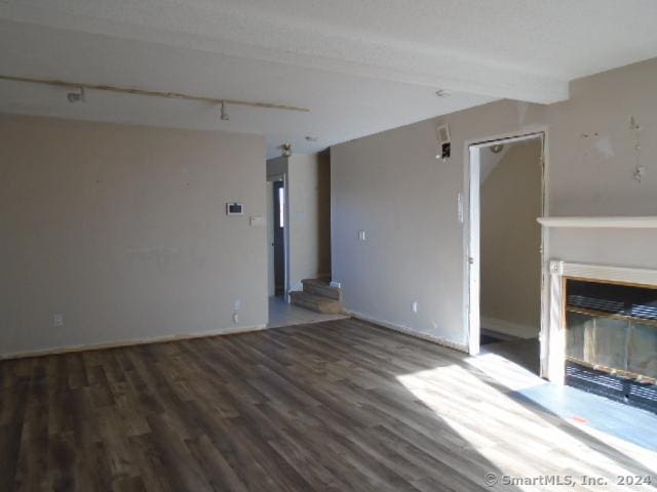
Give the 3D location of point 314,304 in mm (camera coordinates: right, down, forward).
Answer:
(-204, 867, 7004)

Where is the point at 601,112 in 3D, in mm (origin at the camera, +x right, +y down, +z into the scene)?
(2007, -986, 3512)

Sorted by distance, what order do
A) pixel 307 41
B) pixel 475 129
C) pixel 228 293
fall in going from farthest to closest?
pixel 228 293
pixel 475 129
pixel 307 41

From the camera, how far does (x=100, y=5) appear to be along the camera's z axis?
224 centimetres

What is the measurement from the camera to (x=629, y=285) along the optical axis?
3.34 m

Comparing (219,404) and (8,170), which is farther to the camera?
(8,170)

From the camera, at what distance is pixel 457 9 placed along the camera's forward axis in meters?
2.46

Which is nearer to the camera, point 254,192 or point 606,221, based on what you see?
point 606,221

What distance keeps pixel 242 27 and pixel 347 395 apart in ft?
8.77

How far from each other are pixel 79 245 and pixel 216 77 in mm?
2609

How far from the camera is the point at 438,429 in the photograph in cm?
307

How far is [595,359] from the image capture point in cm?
357

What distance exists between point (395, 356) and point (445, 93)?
2518mm

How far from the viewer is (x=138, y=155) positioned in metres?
5.29

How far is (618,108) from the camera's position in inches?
134

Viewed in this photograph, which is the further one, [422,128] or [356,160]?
[356,160]

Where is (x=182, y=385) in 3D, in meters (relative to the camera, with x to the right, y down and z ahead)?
(-1.22, 1.17, 3.97)

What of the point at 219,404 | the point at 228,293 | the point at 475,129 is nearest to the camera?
the point at 219,404

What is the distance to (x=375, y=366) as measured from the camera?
4.44m

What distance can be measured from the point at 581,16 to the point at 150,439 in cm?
351

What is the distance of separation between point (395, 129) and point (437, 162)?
2.76 ft

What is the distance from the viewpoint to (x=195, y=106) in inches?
175

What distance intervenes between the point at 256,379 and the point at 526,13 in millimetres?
3311
